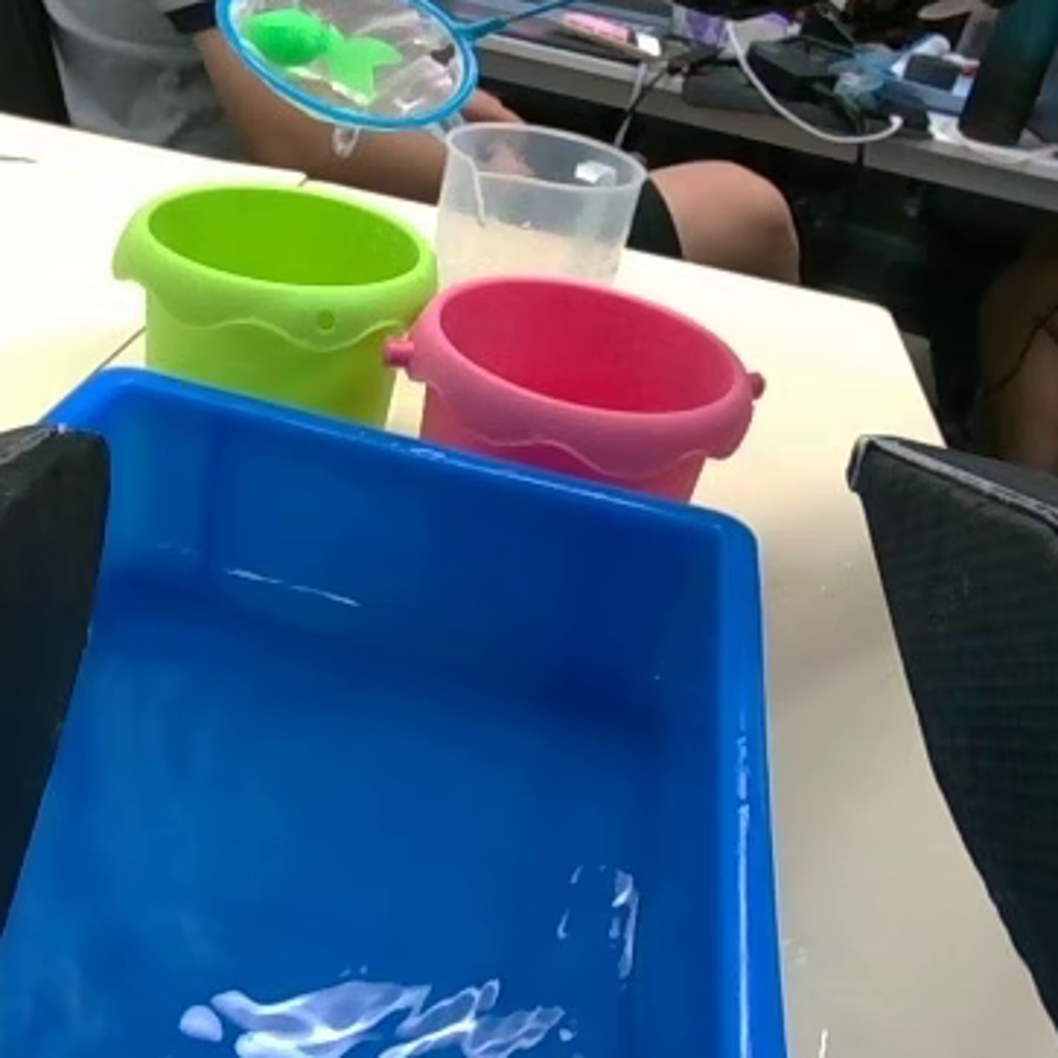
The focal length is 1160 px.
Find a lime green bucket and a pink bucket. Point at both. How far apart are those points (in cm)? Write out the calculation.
Lime green bucket: pixel (263, 298), depth ≈ 37.1 cm
Pink bucket: pixel (549, 371), depth ≈ 43.3 cm
Offset in the image plane ≈ 9.9 cm
Depth offset = 43.3 - 37.1 = 6.2 cm
Total distance = √(offset in the image plane² + depth offset²) = √(9.9² + 6.2²) = 11.7 cm
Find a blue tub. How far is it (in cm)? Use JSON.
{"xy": [406, 814], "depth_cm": 29.1}
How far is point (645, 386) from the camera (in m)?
0.42
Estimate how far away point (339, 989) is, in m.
0.25
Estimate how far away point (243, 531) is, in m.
0.34
